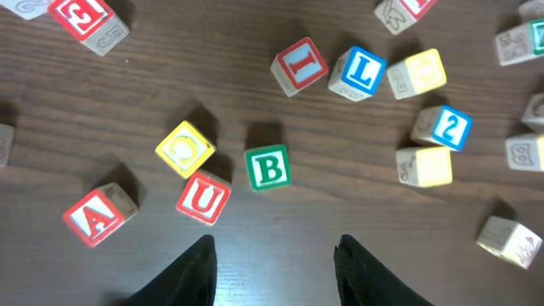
In a Cartesian frame with y pointing up over the image, would subtracting the y of the skewed yellow cube @ 185,149 from the y of the red-lettered cube @ 104,209 give a negative or positive number?

negative

Looking from the bottom of the picture upward, is the skewed yellow cube @ 185,149 seen earlier than the red-lettered cube @ 104,209?

no

